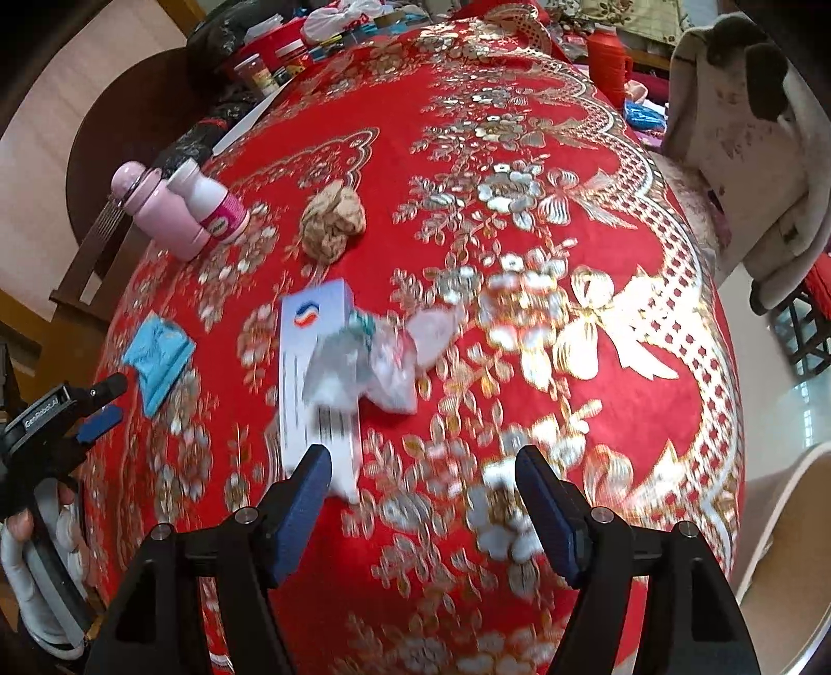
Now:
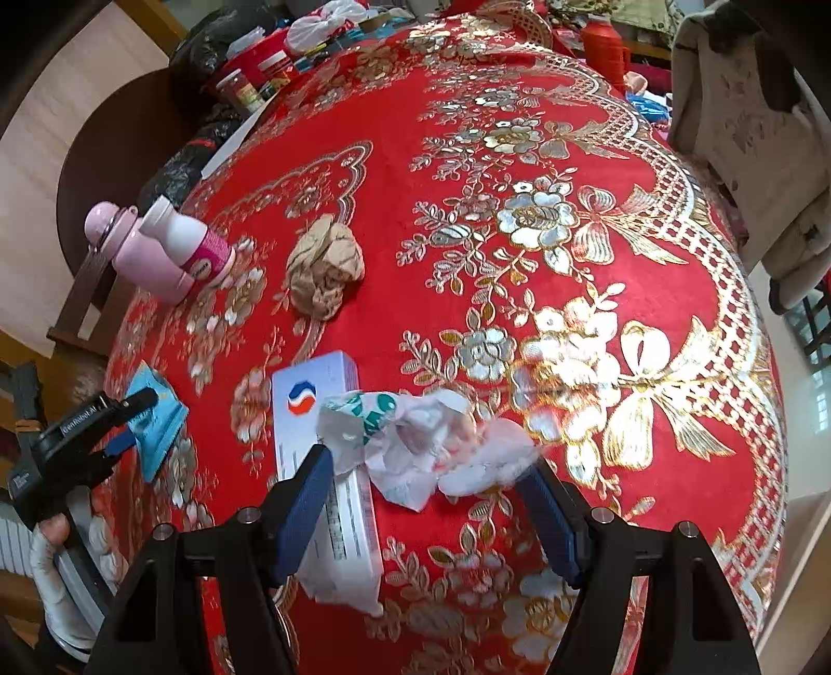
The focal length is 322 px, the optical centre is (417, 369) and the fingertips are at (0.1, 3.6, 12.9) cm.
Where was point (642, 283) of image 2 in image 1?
[593, 240]
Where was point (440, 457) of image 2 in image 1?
[417, 363]
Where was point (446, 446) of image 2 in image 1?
[422, 353]
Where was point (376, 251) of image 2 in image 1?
[376, 212]
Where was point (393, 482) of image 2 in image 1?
[376, 389]
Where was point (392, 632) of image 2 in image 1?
[366, 528]
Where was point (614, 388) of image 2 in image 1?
[563, 313]
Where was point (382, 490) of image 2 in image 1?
[367, 395]
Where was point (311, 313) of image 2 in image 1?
[318, 257]
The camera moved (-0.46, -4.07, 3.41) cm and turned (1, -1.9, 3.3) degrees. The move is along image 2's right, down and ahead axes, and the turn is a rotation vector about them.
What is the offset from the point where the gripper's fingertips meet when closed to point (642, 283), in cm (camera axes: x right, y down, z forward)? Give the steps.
Same point in image 1: (593, 240)
Lens distortion: too large to triangulate
Depth by eye ≈ 13.2 cm
Right of the camera ≈ 11.6 cm
Down from the camera ≈ -4.5 cm
Offset = (right, down, depth) - fingertips = (11.6, -4.5, 13.2) - (0.1, 3.6, 12.9) = (11.5, -8.1, 0.3) cm
If I closed now, would that point be between the fingertips? no
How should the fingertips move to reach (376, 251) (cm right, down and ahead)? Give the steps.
Same point in image 1: (376, 212)
Lens distortion: too large to triangulate
Depth by eye ≈ 20.1 cm
Right of the camera ≈ -2.7 cm
Down from the camera ≈ -7.9 cm
Offset = (right, down, depth) - fingertips = (-2.7, -7.9, 20.1) - (0.1, 3.6, 12.9) = (-2.8, -11.5, 7.2) cm
If I closed now, would that point be between the fingertips? no
